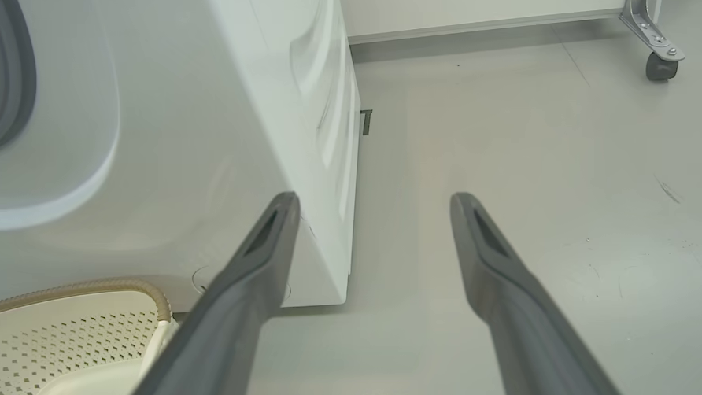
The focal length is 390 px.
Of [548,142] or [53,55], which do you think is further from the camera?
[548,142]

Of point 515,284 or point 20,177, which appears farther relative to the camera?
point 20,177

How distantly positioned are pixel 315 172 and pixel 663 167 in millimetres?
533

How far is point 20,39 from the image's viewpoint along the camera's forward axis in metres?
0.252

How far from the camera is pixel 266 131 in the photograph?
28.5 cm

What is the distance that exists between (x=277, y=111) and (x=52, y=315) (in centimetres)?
36.4

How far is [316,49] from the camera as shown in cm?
45.5

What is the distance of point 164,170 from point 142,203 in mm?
53

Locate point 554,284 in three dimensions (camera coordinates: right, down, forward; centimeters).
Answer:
(25.1, 10.7, 47.5)

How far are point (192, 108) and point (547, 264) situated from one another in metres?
0.451

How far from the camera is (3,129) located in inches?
12.07

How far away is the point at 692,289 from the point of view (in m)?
0.438

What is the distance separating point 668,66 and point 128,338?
94.8 cm

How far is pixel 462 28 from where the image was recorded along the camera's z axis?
0.818 m

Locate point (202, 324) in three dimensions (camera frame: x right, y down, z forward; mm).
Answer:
(-28, 24, 73)

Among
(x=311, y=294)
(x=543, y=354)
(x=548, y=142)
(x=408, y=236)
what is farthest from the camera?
(x=548, y=142)

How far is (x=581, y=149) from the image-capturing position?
626mm

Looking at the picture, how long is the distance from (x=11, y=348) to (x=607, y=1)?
3.617ft

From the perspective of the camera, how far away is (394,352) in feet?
1.488

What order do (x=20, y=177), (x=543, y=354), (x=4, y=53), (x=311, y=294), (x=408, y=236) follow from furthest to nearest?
1. (x=408, y=236)
2. (x=311, y=294)
3. (x=20, y=177)
4. (x=4, y=53)
5. (x=543, y=354)

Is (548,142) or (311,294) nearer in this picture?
(311,294)

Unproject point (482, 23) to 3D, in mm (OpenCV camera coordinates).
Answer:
(272, -364, 802)

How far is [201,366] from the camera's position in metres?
0.066
